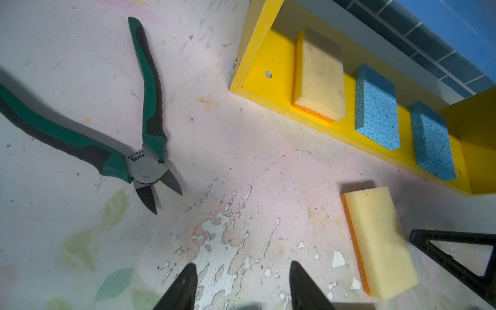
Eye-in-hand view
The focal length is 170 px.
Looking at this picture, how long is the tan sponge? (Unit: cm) 11.4
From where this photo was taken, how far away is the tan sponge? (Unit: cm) 22.1
